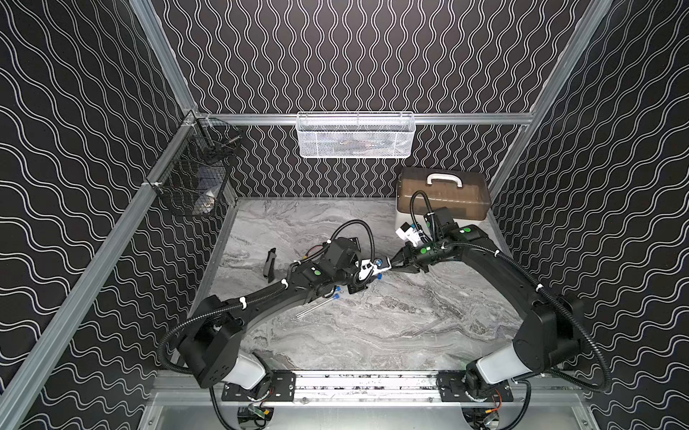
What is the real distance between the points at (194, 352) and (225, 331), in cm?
8.1
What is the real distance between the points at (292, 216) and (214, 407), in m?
0.710
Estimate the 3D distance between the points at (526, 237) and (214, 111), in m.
1.223
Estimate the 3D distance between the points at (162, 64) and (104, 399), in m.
0.897
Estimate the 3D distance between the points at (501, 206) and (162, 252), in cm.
129.9
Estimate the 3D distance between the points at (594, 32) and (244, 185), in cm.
129.2
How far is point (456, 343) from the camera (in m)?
0.840
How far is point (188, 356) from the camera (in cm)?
44.9
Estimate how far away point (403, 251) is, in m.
0.745
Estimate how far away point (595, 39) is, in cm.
73.1
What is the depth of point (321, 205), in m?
1.205
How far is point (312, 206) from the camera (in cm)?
120.4
